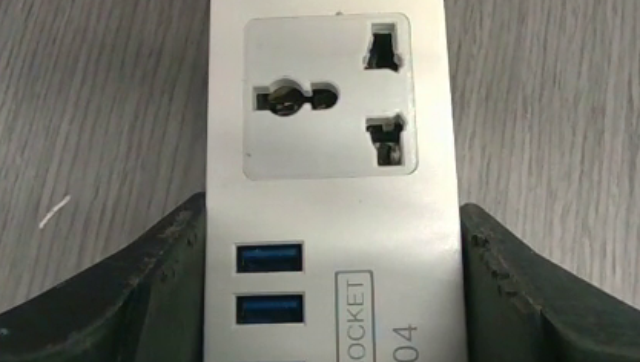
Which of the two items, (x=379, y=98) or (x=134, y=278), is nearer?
(x=134, y=278)

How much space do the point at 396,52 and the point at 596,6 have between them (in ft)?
0.23

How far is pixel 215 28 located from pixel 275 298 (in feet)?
0.18

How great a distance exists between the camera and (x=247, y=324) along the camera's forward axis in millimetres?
123

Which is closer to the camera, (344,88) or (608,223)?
(344,88)

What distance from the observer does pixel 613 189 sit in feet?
0.52

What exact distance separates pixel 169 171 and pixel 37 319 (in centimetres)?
8.2

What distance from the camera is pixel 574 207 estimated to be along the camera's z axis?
156 mm

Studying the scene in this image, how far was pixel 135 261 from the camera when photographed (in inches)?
4.12

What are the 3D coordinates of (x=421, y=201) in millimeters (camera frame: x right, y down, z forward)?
(19, 4, 125)

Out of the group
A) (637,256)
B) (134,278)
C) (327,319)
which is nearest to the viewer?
(134,278)

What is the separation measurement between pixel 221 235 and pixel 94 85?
0.07 metres

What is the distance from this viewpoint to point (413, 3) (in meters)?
0.13

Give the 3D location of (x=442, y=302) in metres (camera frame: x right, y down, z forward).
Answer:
(0.022, 0.022, 0.122)

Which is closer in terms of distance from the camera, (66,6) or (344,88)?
(344,88)

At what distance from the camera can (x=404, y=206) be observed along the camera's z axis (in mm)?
125

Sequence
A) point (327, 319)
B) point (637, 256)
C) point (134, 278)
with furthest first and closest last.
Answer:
point (637, 256), point (327, 319), point (134, 278)

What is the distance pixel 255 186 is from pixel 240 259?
0.046 feet

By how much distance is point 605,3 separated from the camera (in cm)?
16.6

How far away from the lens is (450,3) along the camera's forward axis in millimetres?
167

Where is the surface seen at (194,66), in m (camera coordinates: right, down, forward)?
(-0.031, -0.029, 0.166)

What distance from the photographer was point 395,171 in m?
0.13
